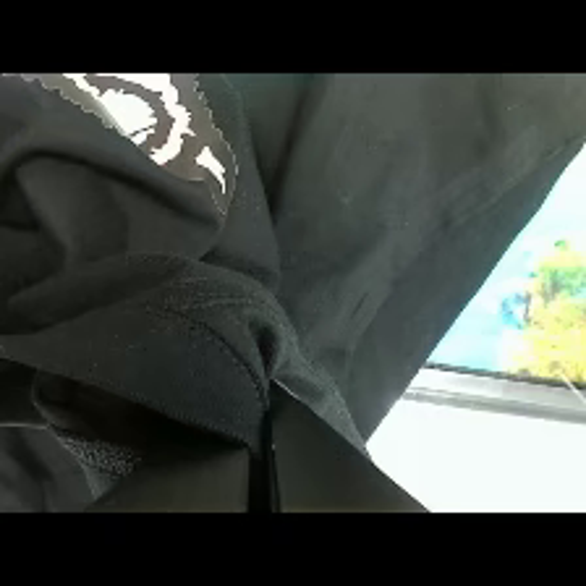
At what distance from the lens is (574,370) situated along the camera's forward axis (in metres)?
0.359

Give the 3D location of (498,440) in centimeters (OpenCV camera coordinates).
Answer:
(15.4, 7.3, 37.8)

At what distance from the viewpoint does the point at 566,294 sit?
0.341 m

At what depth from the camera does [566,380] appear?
36.2 cm

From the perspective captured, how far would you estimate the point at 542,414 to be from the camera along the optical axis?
0.371 metres

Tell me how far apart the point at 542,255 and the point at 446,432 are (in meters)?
0.122

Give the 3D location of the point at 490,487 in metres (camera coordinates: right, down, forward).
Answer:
(0.153, 0.106, 0.390)

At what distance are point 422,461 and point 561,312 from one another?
0.124 metres

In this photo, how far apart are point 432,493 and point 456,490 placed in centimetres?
1.5

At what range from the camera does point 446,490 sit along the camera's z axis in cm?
39.2

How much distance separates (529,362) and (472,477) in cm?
8.5

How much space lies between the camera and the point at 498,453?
1.251 feet

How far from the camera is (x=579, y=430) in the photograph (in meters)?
0.373

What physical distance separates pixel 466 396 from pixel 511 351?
0.038 m

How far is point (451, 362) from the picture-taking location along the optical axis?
0.360 metres

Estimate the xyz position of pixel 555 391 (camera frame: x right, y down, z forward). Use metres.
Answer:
(0.183, 0.040, 0.365)

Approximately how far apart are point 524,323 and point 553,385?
48 mm

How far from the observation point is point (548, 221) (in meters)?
0.324
